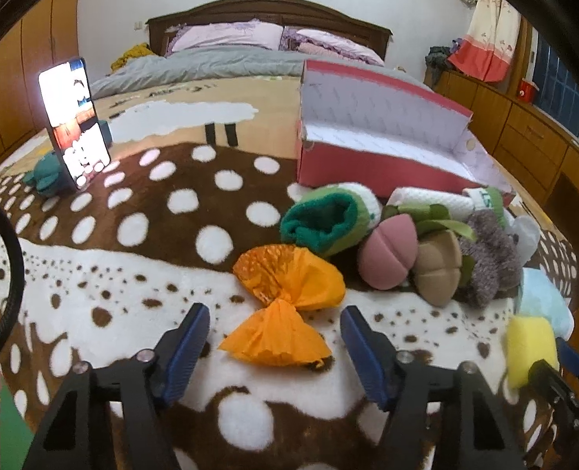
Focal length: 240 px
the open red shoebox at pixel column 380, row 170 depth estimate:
19 cm
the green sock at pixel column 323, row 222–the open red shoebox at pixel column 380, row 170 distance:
10 cm
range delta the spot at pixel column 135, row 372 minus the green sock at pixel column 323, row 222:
-8 cm
